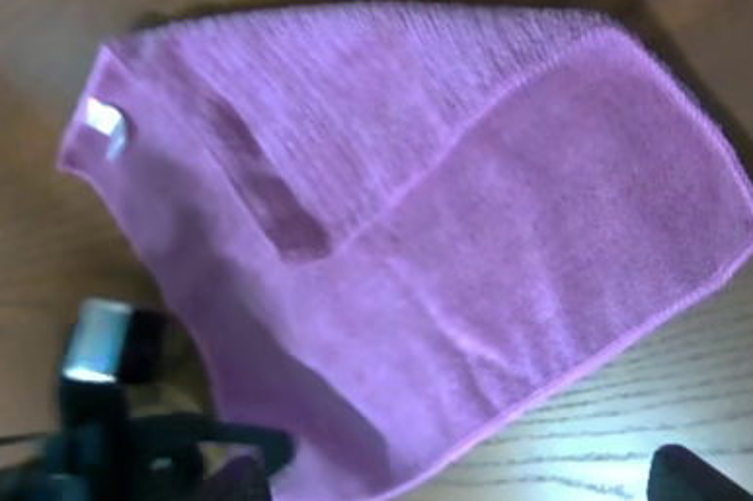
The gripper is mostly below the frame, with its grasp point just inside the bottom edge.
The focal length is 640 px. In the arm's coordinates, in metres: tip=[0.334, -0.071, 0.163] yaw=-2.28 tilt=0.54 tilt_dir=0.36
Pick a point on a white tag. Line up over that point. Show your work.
White tag: at (104, 115)
Going straight down, the gripper lands at: (656, 287)
Gap right in the image ≈ -0.323 m
Gap up in the image ≈ 0.072 m
Image right, in the arm's axes = (cos(yaw), sin(yaw)) = (cos(-2.28), sin(-2.28)) = (-0.651, -0.759)
Image up, in the arm's axes = (-sin(yaw), cos(yaw)) = (0.759, -0.651)
Move = gap right × image right + gap up × image up = -0.323 × (-0.651, -0.759) + 0.072 × (0.759, -0.651) = (0.265, 0.198) m
New position = tip + move = (0.334, -0.071) + (0.265, 0.198) = (0.599, 0.127) m
Distance to move = √(0.265² + 0.198²) = 0.331 m
Already lined up (within 0.02 m)? 0.331 ≥ 0.02, so no
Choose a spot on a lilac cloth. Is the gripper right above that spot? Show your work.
Lilac cloth: at (424, 190)
Going straight down, the gripper lands at: (656, 287)
Gap right in the image ≈ -0.105 m
Gap up in the image ≈ 0.034 m
Image right, in the arm's axes = (cos(yaw), sin(yaw)) = (cos(-2.28), sin(-2.28)) = (-0.651, -0.759)
Image up, in the arm's axes = (-sin(yaw), cos(yaw)) = (0.759, -0.651)
Move = gap right × image right + gap up × image up = -0.105 × (-0.651, -0.759) + 0.034 × (0.759, -0.651) = (0.094, 0.058) m
New position = tip + move = (0.334, -0.071) + (0.094, 0.058) = (0.428, -0.013) m
Distance to move = √(0.094² + 0.058²) = 0.110 m
Lined up (within 0.02 m)? 0.110 ≥ 0.02, so no
